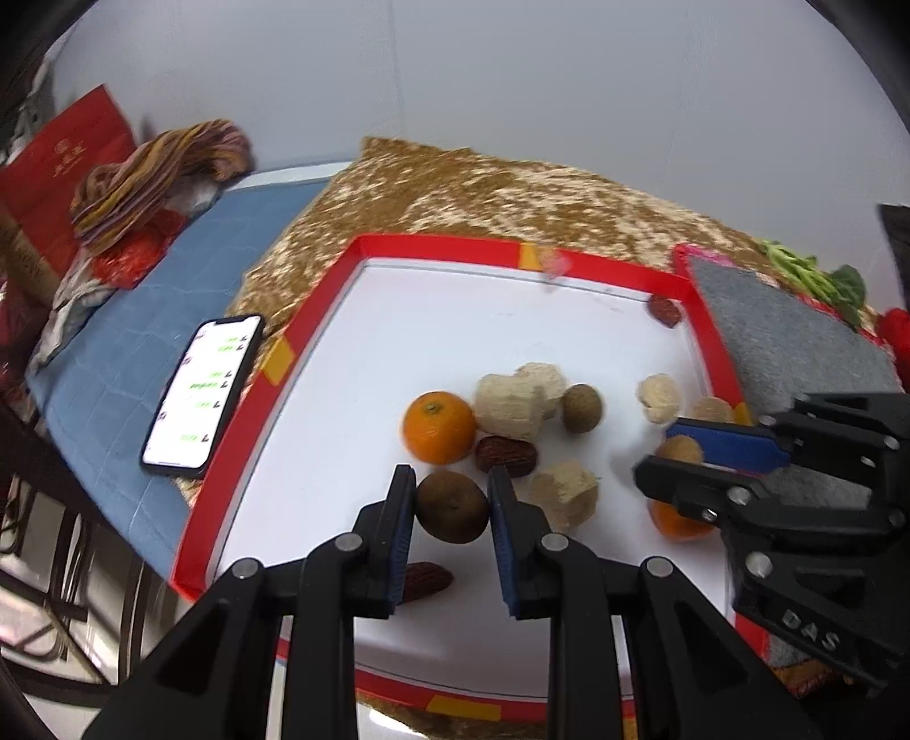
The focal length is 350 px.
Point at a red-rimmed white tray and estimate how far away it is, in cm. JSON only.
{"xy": [319, 319], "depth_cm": 19.5}
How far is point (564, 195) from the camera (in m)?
0.282
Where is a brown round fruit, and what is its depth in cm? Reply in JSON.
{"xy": [453, 507], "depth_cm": 9.9}
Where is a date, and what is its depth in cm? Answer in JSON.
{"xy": [507, 456], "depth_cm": 13.0}
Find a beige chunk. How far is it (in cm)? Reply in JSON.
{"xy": [509, 405], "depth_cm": 12.6}
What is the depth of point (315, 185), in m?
0.334
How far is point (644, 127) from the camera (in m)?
0.251
